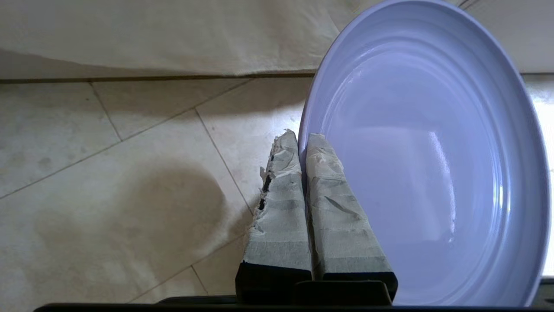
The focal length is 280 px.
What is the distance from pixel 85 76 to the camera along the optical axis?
0.587m

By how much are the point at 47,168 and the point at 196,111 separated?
338mm

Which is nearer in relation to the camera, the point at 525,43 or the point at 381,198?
the point at 381,198

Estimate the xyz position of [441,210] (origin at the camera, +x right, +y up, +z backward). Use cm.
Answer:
(10.5, -3.3, -17.9)

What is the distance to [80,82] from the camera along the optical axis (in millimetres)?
619

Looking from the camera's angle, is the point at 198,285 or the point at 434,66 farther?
the point at 198,285

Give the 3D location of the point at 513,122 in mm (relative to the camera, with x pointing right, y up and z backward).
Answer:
(159, 25, -187)

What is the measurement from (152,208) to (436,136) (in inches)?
24.31

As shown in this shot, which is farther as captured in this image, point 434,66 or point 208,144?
point 208,144

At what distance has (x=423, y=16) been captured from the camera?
15.7 centimetres

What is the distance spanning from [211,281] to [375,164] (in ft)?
2.011

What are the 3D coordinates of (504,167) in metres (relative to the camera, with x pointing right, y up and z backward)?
(0.156, -0.006, -0.192)

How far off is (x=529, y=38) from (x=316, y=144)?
0.714m

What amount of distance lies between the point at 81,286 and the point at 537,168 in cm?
78.0

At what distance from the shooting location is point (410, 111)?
6.79 inches

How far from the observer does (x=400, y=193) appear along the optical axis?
169 millimetres

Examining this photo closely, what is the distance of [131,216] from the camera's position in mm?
633

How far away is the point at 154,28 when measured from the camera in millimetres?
369

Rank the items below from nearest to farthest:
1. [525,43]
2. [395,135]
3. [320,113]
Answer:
[320,113] < [395,135] < [525,43]

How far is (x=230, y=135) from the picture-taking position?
683mm

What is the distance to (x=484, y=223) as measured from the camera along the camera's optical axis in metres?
0.188

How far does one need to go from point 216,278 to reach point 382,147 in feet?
2.014

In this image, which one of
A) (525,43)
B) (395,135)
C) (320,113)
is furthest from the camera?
(525,43)
